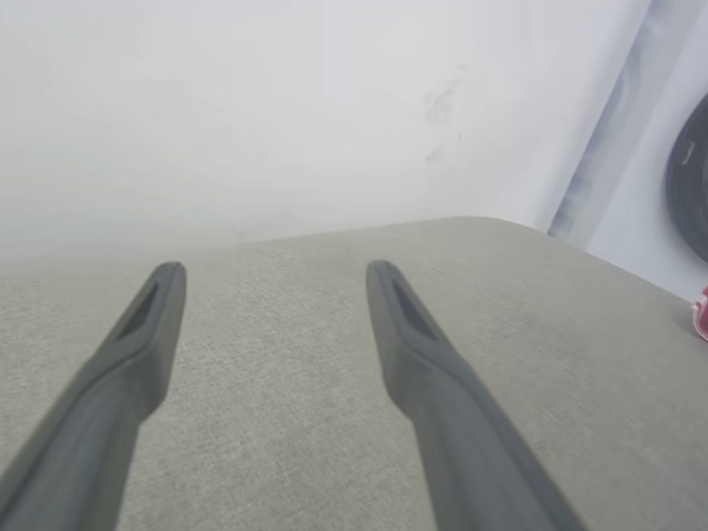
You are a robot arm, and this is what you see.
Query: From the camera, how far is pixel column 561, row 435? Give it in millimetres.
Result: Pixel column 561, row 435 sits about 272 millimetres away.
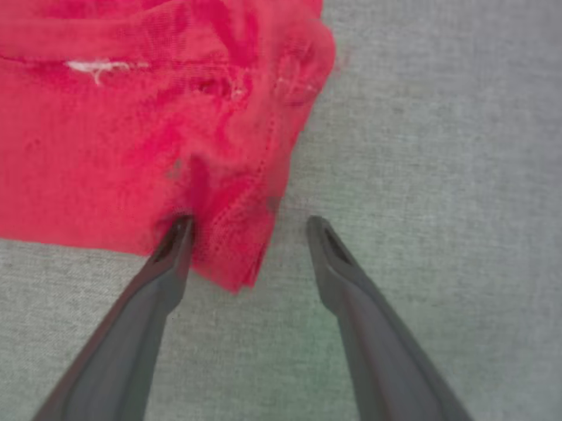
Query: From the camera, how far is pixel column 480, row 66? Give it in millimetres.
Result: Pixel column 480, row 66 sits about 118 millimetres away.
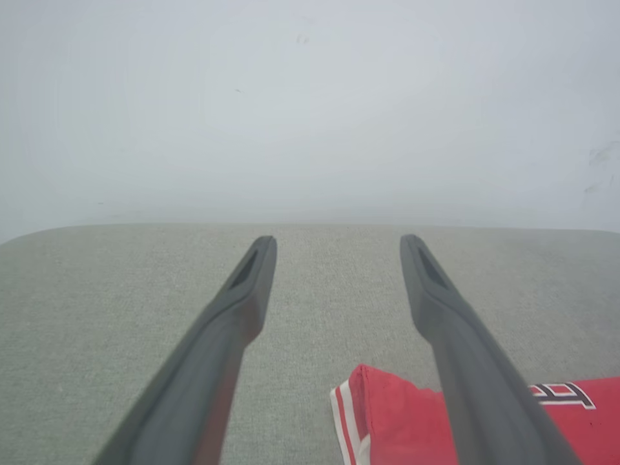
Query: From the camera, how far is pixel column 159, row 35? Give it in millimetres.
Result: Pixel column 159, row 35 sits about 514 millimetres away.
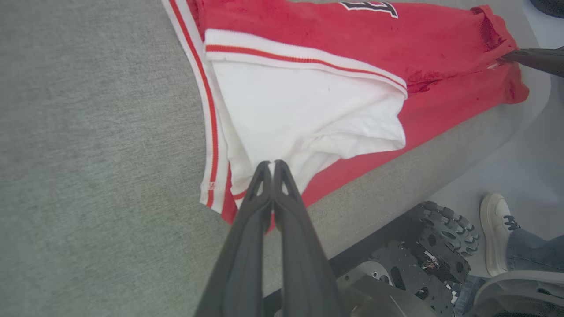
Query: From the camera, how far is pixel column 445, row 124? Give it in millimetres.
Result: Pixel column 445, row 124 sits about 240 millimetres away.
